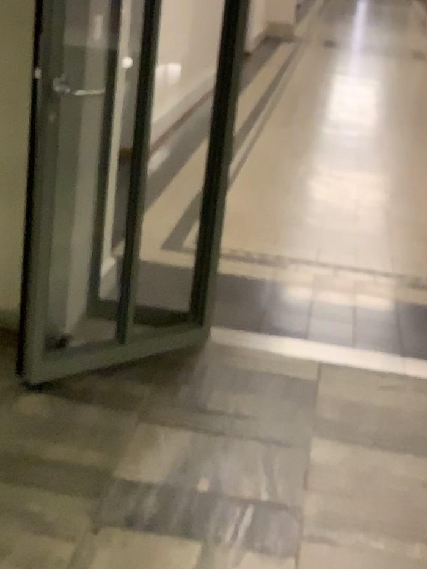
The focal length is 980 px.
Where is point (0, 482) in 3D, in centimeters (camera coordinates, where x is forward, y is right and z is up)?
(289, -62, -57)

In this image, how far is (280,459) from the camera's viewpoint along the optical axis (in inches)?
125

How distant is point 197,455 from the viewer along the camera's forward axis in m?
3.15

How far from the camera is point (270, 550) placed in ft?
8.97

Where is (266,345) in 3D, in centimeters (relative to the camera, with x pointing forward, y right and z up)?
(397, 21, -24)

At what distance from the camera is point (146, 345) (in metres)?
3.72

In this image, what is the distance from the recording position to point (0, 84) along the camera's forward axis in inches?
140

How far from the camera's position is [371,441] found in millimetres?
3348

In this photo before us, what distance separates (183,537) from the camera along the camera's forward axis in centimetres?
275

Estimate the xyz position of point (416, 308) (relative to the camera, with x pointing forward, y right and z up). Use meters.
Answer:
(4.53, 0.94, -0.11)

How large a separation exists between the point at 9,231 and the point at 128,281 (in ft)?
1.64

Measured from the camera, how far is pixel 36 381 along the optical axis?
343 centimetres

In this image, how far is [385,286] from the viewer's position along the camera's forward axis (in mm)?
4751
